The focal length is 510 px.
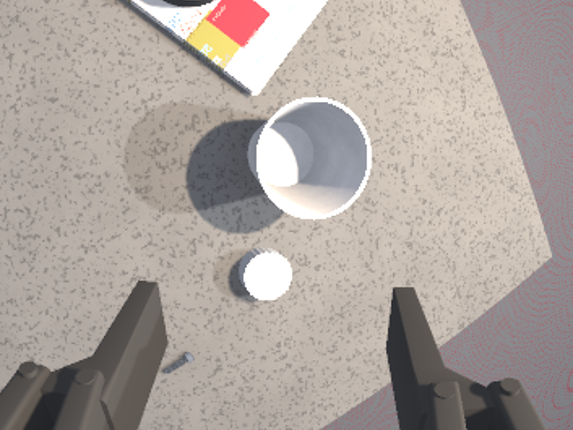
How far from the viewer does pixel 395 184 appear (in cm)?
49.4

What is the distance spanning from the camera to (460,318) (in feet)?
1.78

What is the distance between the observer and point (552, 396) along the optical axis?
175.1cm

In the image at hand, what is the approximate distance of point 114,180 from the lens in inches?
16.39

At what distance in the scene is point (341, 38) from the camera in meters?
0.46

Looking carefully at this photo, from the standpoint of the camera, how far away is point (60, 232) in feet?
1.34

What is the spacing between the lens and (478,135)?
1.693 feet

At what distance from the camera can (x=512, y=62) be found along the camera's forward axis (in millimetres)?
1464

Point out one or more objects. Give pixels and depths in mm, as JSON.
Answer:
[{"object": "bolt", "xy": [180, 362], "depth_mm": 449}, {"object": "cap", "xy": [265, 273], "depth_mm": 443}, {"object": "book", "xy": [254, 4], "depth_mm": 414}, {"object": "cup", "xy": [312, 158], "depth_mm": 461}]
